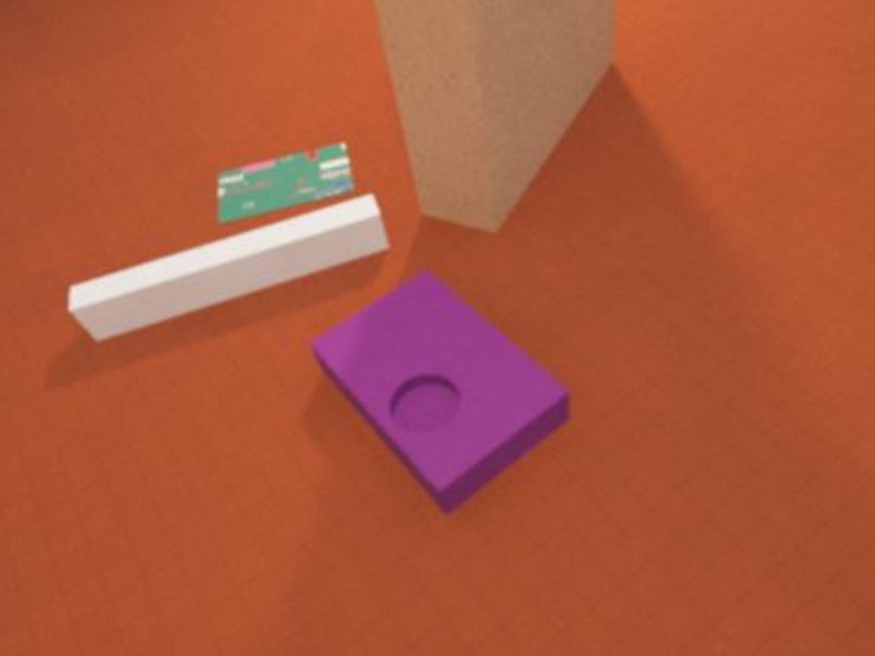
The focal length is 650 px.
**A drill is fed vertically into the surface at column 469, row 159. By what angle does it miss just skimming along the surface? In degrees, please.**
Around 0°

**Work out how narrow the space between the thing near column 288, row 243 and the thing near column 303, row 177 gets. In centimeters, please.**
Around 4.4 cm

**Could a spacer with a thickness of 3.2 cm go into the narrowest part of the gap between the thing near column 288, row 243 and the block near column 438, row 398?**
Yes

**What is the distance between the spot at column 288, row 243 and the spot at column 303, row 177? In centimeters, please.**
Around 9.4 cm

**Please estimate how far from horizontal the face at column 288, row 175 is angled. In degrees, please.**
Around 0°

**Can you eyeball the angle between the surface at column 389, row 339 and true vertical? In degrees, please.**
Around 90°

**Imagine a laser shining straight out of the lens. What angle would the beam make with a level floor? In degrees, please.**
Around 48°

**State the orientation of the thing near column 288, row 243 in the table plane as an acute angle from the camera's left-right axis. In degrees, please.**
Around 17°

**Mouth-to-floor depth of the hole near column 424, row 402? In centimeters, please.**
Around 0.8 cm

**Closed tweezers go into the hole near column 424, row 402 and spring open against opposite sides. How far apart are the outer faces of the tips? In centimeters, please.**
Around 3.1 cm

